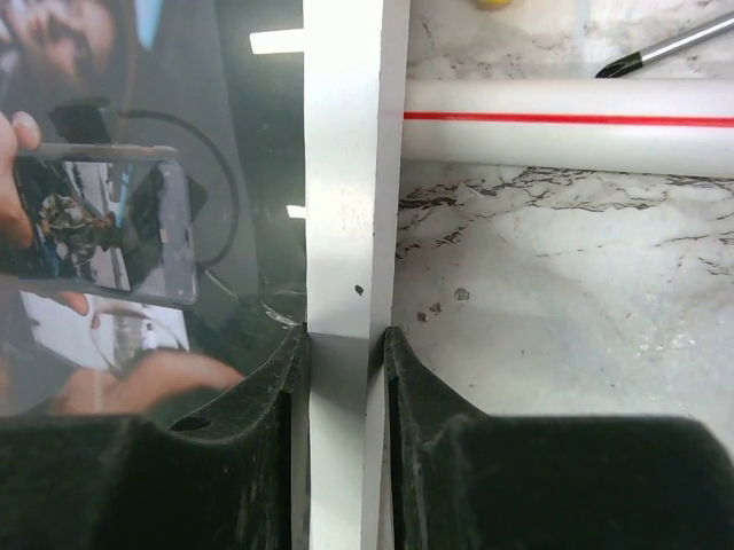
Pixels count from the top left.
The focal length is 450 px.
the spot at x=255, y=68 or the spot at x=288, y=369 nearer to camera
Tell me briefly. -> The spot at x=288, y=369, by the look of it.
Estimate the camera's range to the spot at x=267, y=221. Round it. Tell me briefly. -> Maybe 18cm.
Report the point-to-point distance between the spot at x=288, y=369 and the spot at x=648, y=238. Round it. Tell me briefly. -> Close to 12cm.
